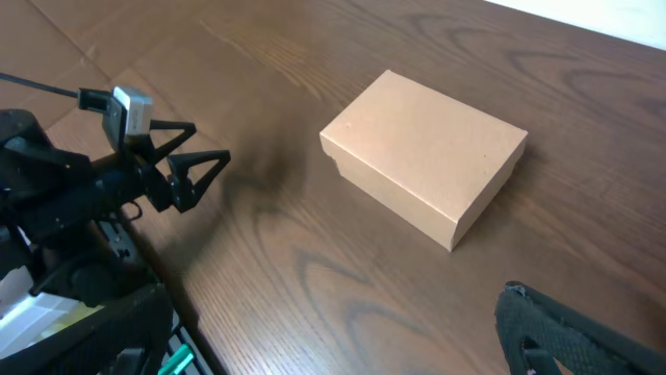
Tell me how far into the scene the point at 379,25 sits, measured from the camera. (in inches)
About 26.1 in.
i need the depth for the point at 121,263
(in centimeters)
About 42.6 cm.
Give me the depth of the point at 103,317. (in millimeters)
About 73 mm.
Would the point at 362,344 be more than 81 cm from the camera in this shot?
No.
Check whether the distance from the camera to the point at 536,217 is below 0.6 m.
Yes.
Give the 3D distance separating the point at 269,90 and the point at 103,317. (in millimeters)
About 620 mm.
